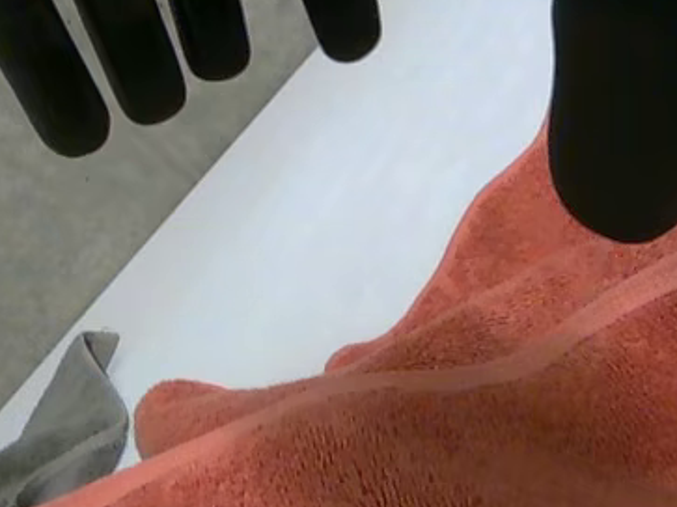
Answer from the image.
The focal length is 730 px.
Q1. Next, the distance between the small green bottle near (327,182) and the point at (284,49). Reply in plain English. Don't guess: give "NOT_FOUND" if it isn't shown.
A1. NOT_FOUND

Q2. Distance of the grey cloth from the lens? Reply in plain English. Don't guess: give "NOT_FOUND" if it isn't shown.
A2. I'd estimate 18.7 in.

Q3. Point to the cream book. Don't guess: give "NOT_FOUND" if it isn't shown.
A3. NOT_FOUND

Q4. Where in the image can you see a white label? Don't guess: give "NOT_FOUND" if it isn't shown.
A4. NOT_FOUND

